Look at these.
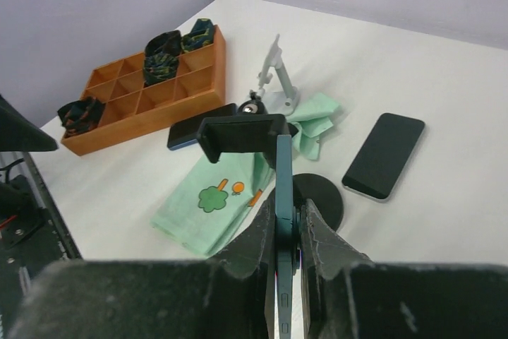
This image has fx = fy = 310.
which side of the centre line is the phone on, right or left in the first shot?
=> right
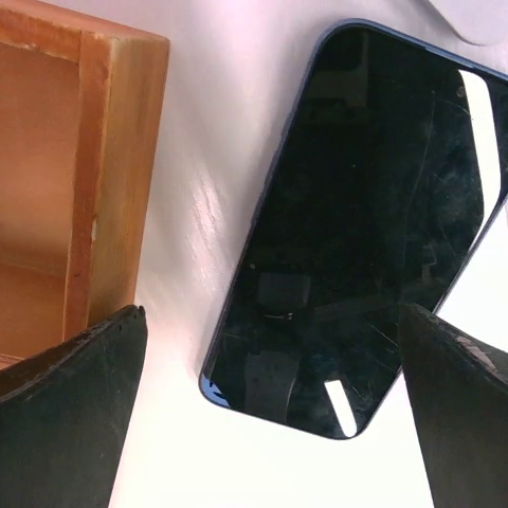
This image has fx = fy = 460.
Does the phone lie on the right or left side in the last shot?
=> right
